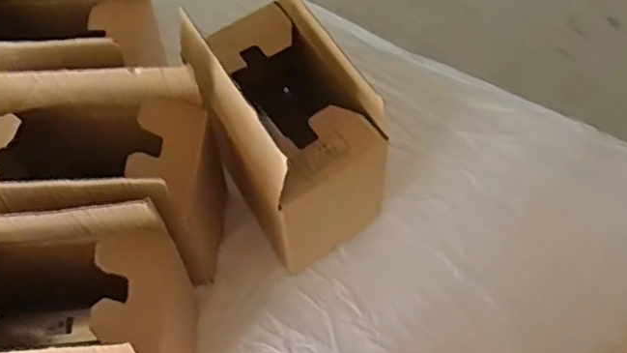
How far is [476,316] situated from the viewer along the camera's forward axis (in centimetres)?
68.5

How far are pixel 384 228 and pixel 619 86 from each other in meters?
1.332

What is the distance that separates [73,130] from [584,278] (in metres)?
0.567

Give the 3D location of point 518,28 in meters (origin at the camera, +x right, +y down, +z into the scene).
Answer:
(0.642, -0.461, 1.993)

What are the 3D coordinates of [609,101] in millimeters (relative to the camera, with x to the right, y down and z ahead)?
(825, -207, 1770)

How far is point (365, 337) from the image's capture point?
670 millimetres

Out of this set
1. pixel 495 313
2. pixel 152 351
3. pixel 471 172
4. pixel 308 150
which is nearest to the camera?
pixel 152 351

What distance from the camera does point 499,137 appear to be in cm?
79.0

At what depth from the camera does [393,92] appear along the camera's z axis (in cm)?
83.6

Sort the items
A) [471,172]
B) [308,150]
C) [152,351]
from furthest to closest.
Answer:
[471,172] > [308,150] > [152,351]

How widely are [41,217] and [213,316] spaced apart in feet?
0.815

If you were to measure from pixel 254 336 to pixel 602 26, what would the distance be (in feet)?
5.343

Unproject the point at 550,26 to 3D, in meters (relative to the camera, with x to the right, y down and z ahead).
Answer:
(0.725, -0.456, 1.951)

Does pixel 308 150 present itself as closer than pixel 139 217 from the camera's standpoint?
No

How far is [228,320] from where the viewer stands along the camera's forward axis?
26.87 inches

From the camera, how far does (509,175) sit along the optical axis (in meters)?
0.758

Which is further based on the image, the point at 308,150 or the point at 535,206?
the point at 535,206

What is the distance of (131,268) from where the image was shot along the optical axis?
512 millimetres

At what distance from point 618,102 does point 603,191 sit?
1.159 metres

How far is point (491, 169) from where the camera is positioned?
2.514ft

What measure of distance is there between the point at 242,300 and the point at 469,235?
0.272 meters

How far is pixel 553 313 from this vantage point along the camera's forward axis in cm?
66.8

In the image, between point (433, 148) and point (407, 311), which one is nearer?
point (407, 311)
